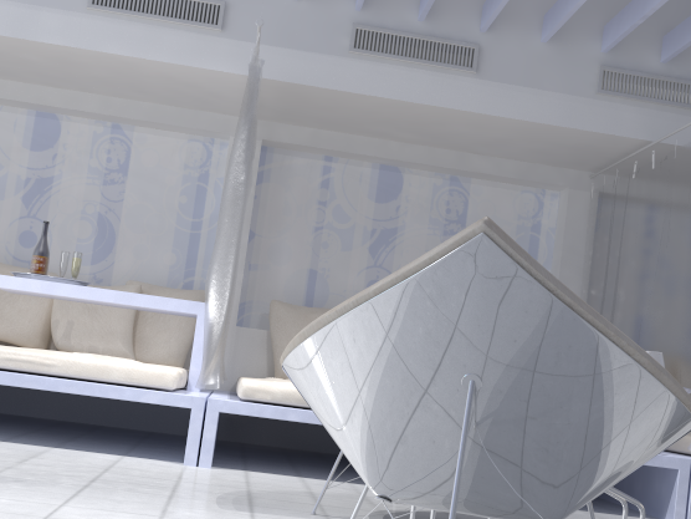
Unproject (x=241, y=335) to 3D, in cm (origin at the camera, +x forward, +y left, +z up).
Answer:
(682, 64, -47)

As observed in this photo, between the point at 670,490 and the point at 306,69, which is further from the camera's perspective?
the point at 306,69

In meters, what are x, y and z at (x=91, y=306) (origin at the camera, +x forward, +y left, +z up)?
(6.57, 1.50, -0.28)

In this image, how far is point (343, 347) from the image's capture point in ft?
7.00

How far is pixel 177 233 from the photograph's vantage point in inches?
277

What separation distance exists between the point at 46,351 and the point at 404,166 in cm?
291

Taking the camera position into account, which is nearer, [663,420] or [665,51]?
[663,420]

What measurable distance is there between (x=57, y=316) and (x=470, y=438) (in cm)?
482

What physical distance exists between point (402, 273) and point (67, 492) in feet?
5.83

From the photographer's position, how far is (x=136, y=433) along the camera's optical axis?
20.8ft

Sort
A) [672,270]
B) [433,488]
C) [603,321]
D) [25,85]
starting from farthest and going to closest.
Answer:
[25,85] → [672,270] → [433,488] → [603,321]

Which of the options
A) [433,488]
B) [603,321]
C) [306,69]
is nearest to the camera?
[603,321]

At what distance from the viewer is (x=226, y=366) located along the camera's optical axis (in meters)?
6.79

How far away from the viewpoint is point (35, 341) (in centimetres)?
654

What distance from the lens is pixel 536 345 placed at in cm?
199

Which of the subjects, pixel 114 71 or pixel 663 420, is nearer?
pixel 663 420

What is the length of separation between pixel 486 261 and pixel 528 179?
17.3 feet

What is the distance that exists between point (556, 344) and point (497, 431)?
0.21 m

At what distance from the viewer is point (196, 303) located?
5.59m

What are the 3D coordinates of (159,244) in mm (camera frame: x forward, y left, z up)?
(7019, 1174, 92)

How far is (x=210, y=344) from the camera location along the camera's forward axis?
4.85 metres

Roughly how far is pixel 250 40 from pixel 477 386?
4262mm

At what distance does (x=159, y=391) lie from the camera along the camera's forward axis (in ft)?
15.6
